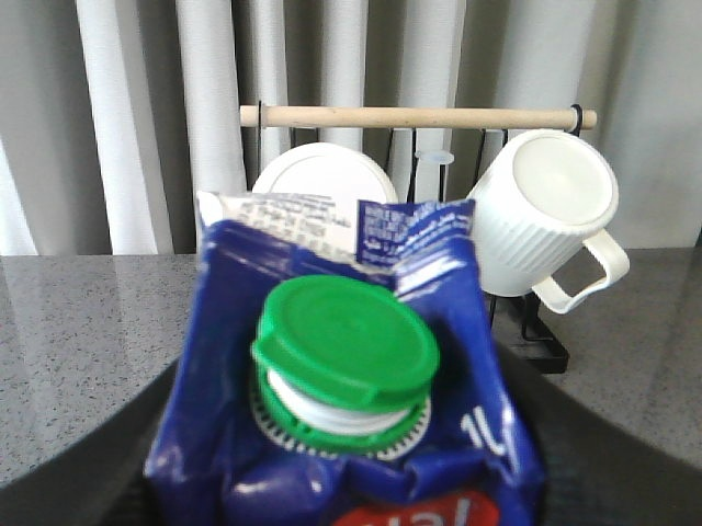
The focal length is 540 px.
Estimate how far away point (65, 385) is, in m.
0.364
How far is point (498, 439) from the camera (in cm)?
8.3
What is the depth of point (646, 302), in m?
0.499
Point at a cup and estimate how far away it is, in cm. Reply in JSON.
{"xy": [546, 194], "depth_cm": 32.3}
